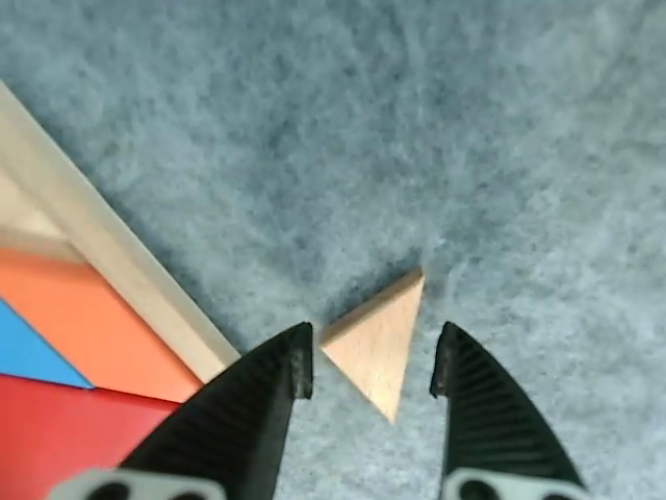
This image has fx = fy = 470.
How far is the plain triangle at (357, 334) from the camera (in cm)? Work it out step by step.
True span ≈ 2.4 cm
Edges: (325, 328), (409, 346)
Apparent span = √((409 − 325)² + (346 − 328)²) = 86 px
Depth = focal length × true span / apparent span = 470 × 2.4 / 86 = 13.1 cm
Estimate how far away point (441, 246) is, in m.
0.123
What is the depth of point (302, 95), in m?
0.109
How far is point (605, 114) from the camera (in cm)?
10.9
